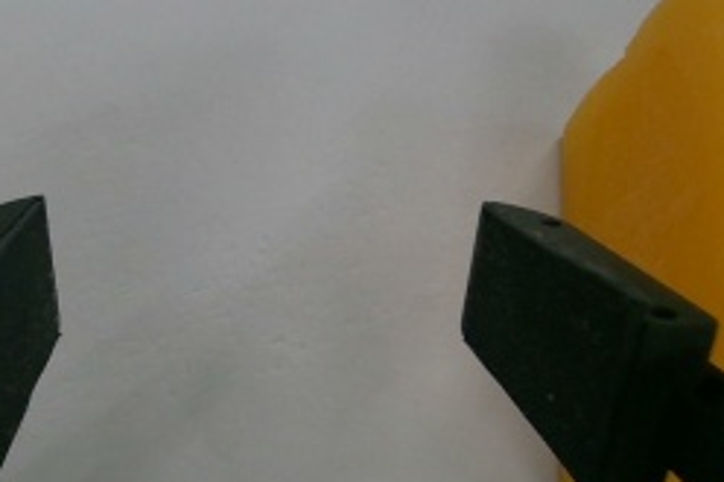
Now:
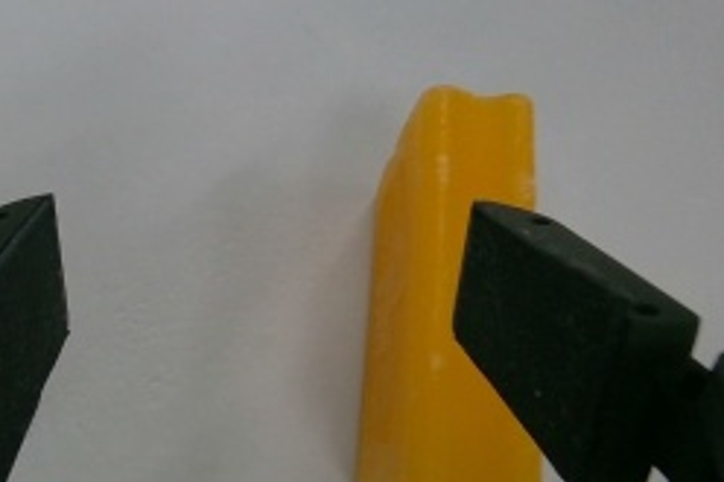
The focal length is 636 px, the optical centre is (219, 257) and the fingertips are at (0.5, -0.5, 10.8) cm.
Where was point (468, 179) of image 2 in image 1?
out of view
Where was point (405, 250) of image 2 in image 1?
[695, 142]
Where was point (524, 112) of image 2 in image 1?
out of view
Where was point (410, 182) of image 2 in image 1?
[701, 53]
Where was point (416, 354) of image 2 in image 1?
out of view
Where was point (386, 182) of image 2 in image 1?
[600, 100]
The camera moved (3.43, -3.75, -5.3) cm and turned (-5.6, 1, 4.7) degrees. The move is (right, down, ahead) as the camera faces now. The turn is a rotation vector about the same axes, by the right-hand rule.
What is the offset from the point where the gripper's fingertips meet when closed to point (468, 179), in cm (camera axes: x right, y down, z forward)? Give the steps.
In image 1: out of view, so can't triangulate
Depth ≈ 16.0 cm
Right of the camera = (x - centre x) × depth / focal length = (468 - 219) × 16.0 / 636 = 6.3 cm
Down from the camera = (y - centre y) × depth / focal length = (179 - 257) × 16.0 / 636 = -2.0 cm
From the fingertips = (right, down, depth) - fingertips = (6.3, -2.0, 16.0) - (0.5, -0.5, 10.8) = (5.8, -1.5, 5.2) cm
Is that point where the fingertips would close? no
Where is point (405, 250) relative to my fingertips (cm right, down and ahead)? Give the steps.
In image 1: (695, 142)
Lens distortion: small
Without the rotation = (695, 142) rotated by (5.6, -1, -4.7) degrees = (676, 39)
Disparity in x = 676 - 405 = 271 px
Pixels from centre = 676 - 219 = 457 px
Depth = (focal length × move right - pixels from centre × move ahead) / disparity = (636 × 3.43 - 457 × (-5.3)) / 271 = (2181.48 - (-2422.1)) / 271 = 4603.58 / 271 = 17.0 cm
Right of the camera = (x - centre x) × depth / focal length = (405 - 219) × 17.0 / 636 = 5.0 cm
Down from the camera = (y - centre y) × depth / focal length = (250 - 257) × 17.0 / 636 = -0.2 cm
From the fingertips = (right, down, depth) - fingertips = (5.0, -0.2, 17.0) - (0.5, -0.5, 10.8) = (4.5, 0.3, 6.2) cm
Is that point where the fingertips would close? no
